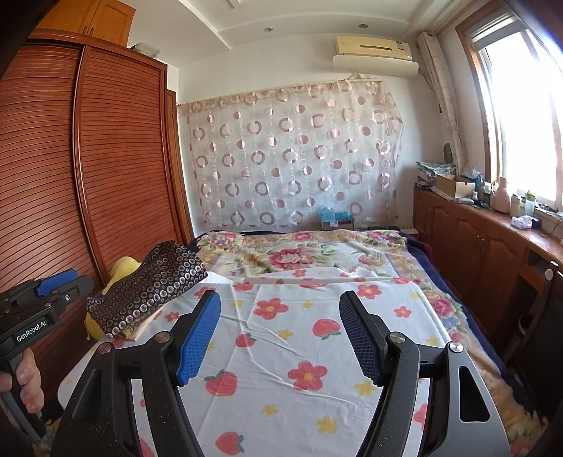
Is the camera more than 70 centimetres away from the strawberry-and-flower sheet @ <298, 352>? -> No
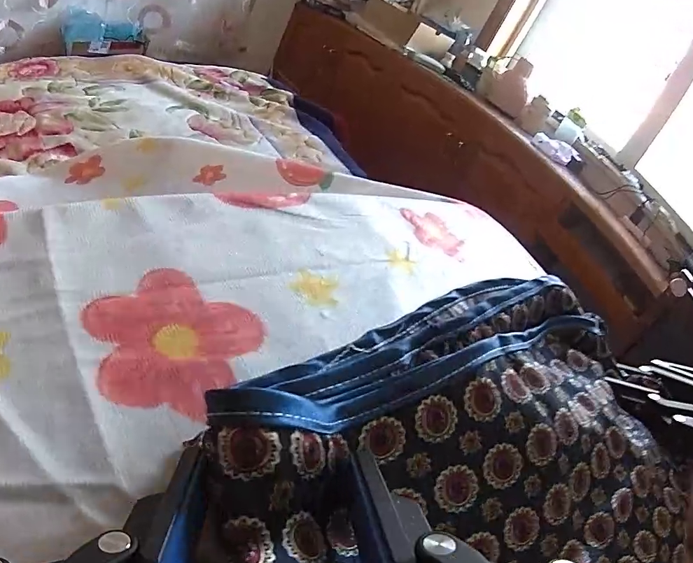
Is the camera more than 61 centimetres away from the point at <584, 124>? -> Yes
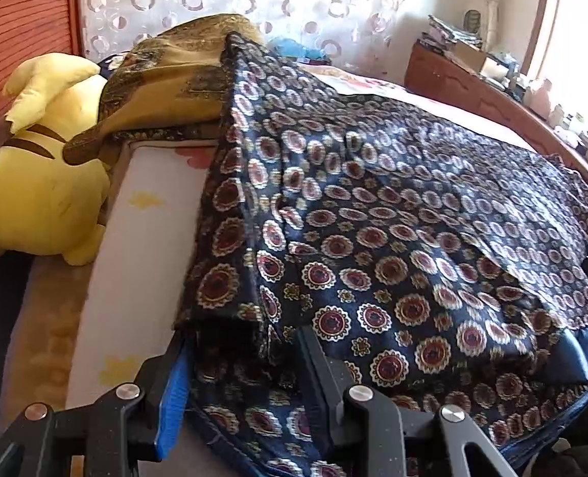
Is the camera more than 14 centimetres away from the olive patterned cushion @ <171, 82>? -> Yes
